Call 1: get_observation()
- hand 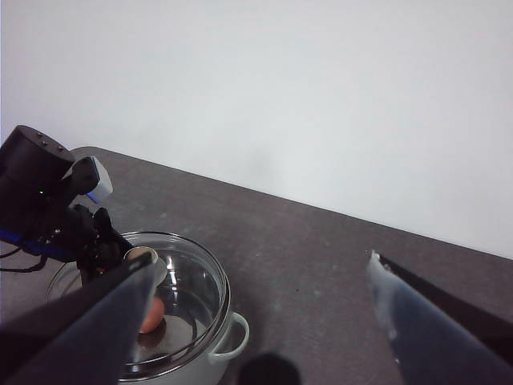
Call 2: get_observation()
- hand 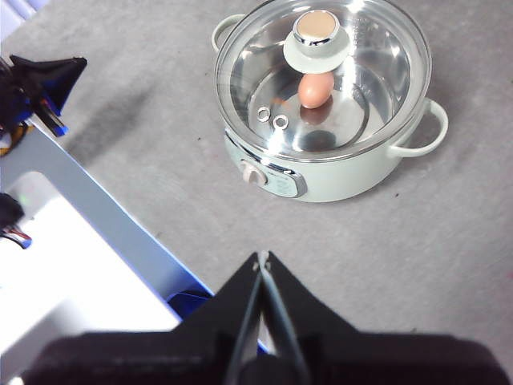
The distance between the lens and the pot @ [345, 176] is 15 in.
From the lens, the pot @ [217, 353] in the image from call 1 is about 18 in away.
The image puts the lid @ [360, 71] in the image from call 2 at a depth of 19 in.
